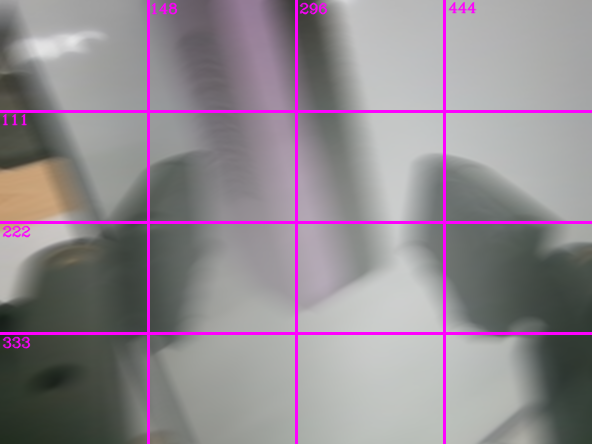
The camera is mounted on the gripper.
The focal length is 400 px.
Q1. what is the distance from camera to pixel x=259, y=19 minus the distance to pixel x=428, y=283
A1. about -101mm

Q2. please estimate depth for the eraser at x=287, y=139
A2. about 103mm

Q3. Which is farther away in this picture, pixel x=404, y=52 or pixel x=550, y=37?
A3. pixel x=550, y=37

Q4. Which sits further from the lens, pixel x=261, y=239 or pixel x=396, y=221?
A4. pixel x=396, y=221

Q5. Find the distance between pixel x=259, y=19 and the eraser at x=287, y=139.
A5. about 29mm

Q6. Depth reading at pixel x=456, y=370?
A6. about 213mm

